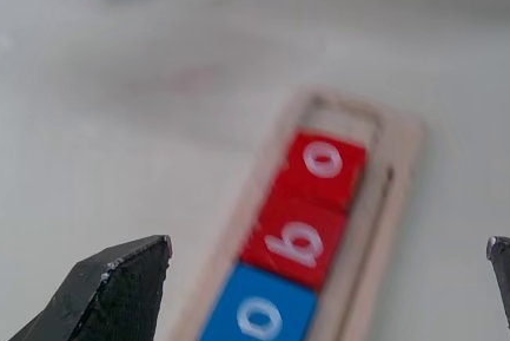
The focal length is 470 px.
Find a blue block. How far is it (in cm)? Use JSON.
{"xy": [260, 319], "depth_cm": 15.1}
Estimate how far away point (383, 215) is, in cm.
17.8
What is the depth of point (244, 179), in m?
0.189
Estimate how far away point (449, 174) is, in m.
0.193
